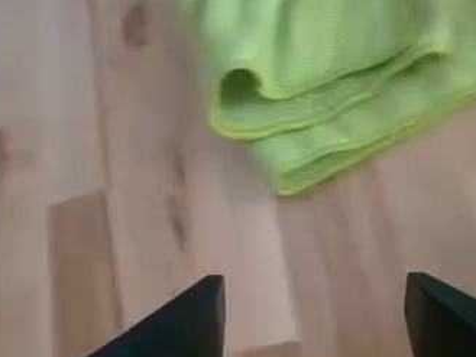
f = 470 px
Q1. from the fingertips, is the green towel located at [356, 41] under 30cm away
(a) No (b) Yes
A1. (b)

